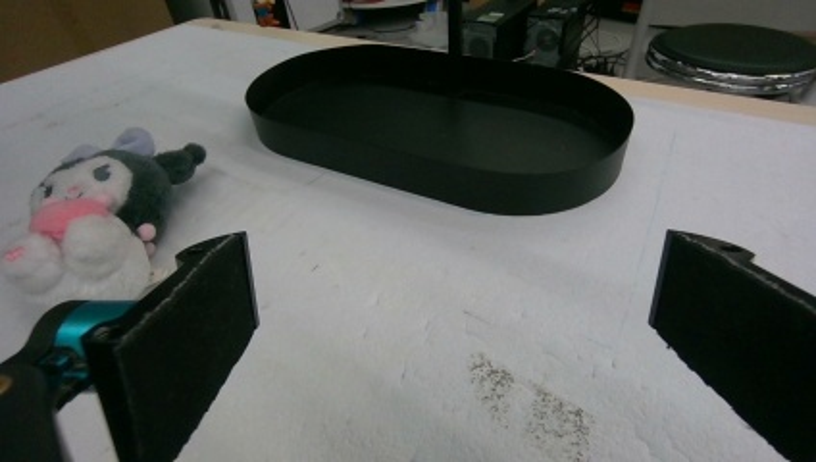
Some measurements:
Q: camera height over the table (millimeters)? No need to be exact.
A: The camera is at 162 mm.
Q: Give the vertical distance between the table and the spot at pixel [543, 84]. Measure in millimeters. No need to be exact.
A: Its height is 19 mm.
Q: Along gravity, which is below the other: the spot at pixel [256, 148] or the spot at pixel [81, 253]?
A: The spot at pixel [256, 148] is lower.
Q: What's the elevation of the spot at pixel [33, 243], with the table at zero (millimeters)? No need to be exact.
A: Its height is 51 mm.
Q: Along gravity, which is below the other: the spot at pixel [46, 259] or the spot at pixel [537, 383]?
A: It's the spot at pixel [537, 383].
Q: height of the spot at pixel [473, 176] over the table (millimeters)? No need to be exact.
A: It's 24 mm up.
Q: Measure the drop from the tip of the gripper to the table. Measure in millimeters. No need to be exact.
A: The tips are 81 mm up.
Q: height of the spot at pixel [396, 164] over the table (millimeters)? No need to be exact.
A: It's 20 mm up.
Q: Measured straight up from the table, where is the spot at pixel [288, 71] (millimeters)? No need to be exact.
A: It's 23 mm up.
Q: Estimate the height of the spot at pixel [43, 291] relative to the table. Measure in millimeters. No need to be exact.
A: It's 33 mm up.
